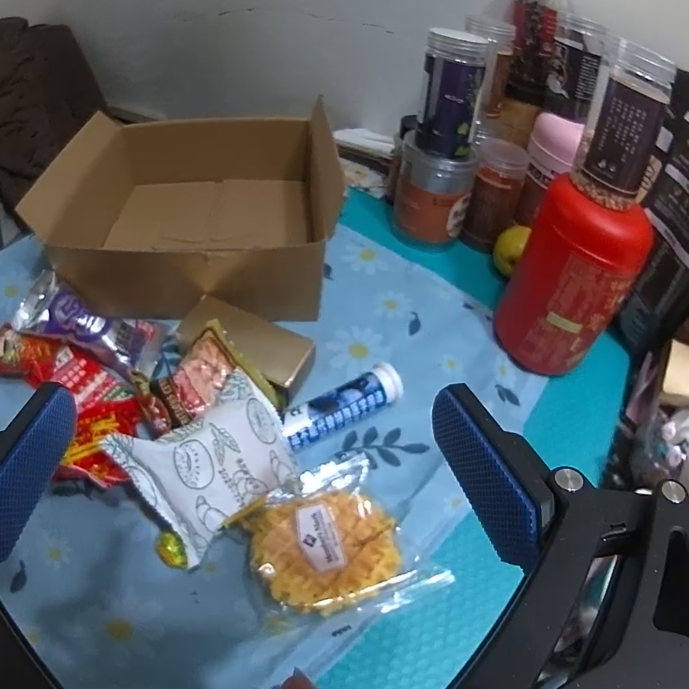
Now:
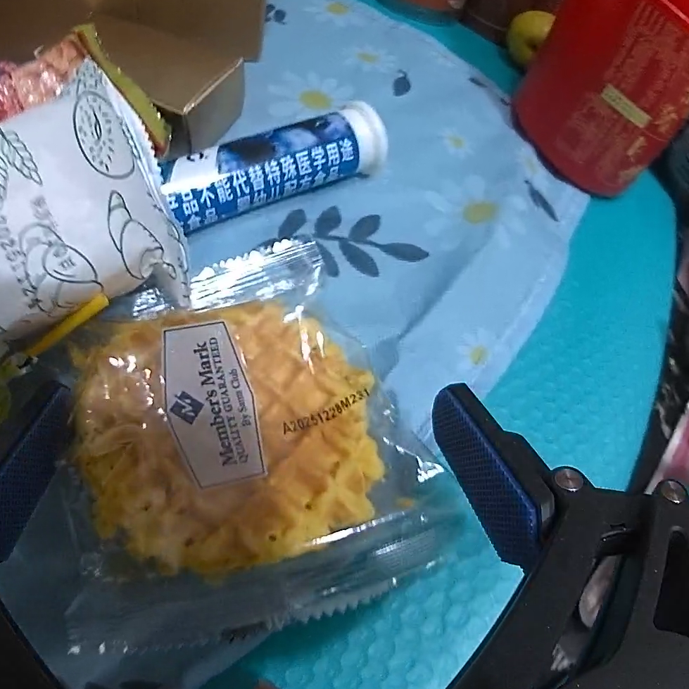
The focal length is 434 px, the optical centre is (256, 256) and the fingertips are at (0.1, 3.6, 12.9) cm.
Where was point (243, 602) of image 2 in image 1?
[339, 618]
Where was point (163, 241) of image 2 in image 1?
[292, 468]
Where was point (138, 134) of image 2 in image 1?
[274, 414]
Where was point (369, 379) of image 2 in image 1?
[393, 521]
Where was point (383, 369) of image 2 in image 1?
[401, 516]
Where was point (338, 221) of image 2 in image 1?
[376, 435]
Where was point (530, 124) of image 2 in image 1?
[503, 337]
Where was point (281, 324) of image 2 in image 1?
[348, 499]
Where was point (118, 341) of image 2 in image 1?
[271, 514]
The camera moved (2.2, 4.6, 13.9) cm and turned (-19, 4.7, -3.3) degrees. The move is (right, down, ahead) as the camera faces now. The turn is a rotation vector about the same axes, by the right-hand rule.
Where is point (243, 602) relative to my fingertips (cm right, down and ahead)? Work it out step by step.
Match in image 1: (339, 618)
Lens distortion: too large to triangulate
Estimated depth ≈ 8.3 cm
Right of the camera ≈ -0.3 cm
Down from the camera ≈ 8.6 cm
From the fingertips = (right, down, depth) − fingertips = (-0.3, 8.6, 8.3) − (0.1, 3.6, 12.9) = (-0.4, 5.0, -4.6) cm
Is that point where the fingertips would close? no
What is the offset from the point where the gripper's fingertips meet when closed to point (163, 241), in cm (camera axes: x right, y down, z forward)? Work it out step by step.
Match in image 1: (292, 468)
Lens distortion: noticeable, but triangulation still works here
Without the rotation = (292, 468) rotated by (19, -4.7, 3.3) degrees = (247, 310)
Disparity in x = 247 − 163 = 84 px
Pixels from centre = 247 − 256 = -9 px
Depth = (focal length × move right − pixels from centre × move ahead) / disparity = (434 × 2.2 − (-9) × 13.9) / 84 = (954.8 − (-125.1)) / 84 = 1079.9 / 84 = 12.9 cm
Right of the camera = (x − centre x) × depth / focal length = (163 − 256) × 12.9 / 434 = -2.8 cm
Down from the camera = (y − centre y) × depth / focal length = (241 − 256) × 12.9 / 434 = -0.4 cm
From the fingertips = (right, down, depth) − fingertips = (-2.8, -0.4, 12.9) − (0.1, 3.6, 12.9) = (-2.9, -4.0, 0.0) cm
Is that point where the fingertips would close? no
